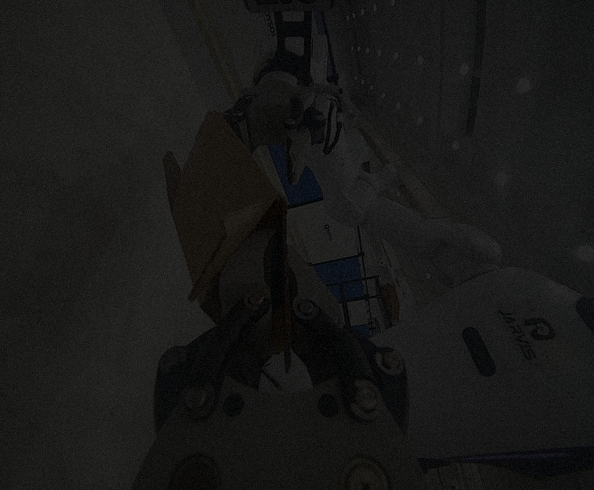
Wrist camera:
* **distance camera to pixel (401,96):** 18 feet
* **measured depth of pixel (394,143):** 20 feet
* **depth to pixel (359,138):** 21 feet
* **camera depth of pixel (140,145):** 1 foot
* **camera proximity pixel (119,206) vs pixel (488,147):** pixel (119,206)
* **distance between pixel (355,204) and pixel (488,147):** 17 feet
